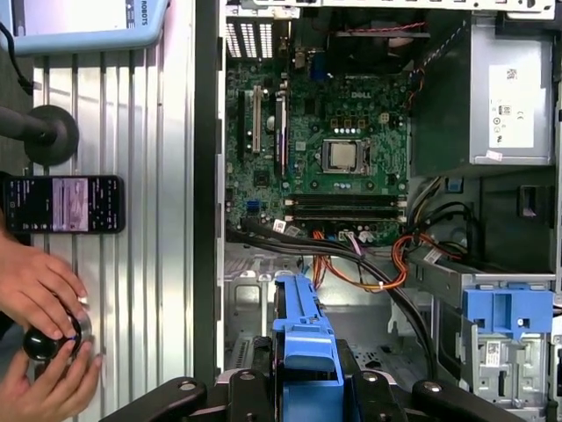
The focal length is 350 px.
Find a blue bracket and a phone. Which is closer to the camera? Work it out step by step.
Blue bracket: pixel (311, 349), depth: about 12.4 cm
Phone: pixel (41, 204), depth: about 47.0 cm
Depths: 12.4 < 47.0
Closer: blue bracket
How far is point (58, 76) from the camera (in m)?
0.478
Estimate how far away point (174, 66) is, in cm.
47.8
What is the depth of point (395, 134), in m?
0.467
